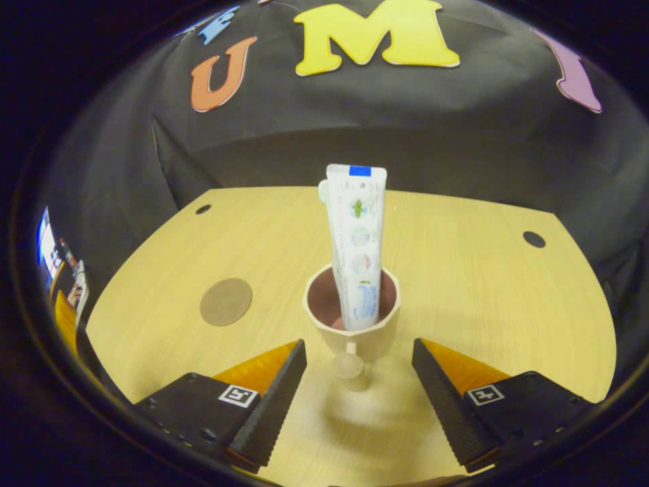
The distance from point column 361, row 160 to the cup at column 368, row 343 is 0.434 m.
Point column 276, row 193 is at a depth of 0.572 m.
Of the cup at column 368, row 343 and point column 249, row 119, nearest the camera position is the cup at column 368, row 343.
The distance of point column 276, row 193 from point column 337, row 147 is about 0.219 m.
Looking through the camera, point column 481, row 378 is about 0.065 m away.
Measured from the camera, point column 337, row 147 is 0.453 m away.
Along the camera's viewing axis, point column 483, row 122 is 0.266 m out.
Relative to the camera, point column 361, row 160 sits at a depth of 0.456 m.
